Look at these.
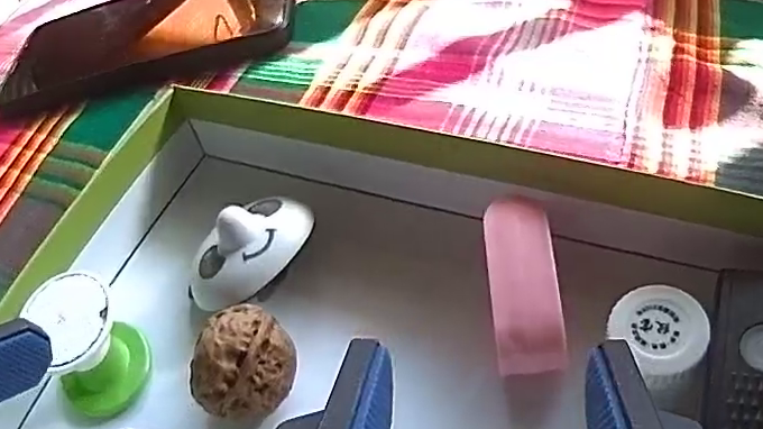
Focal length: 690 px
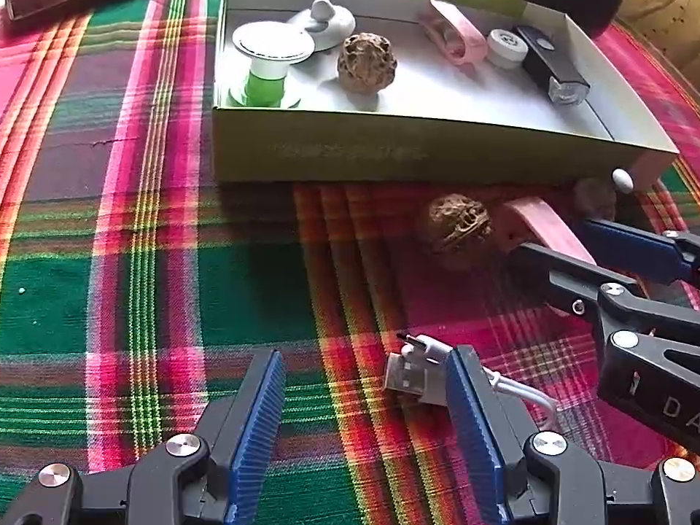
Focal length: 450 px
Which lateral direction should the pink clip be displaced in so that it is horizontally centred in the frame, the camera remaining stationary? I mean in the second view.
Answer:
Left.
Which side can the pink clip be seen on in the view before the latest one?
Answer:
Right.
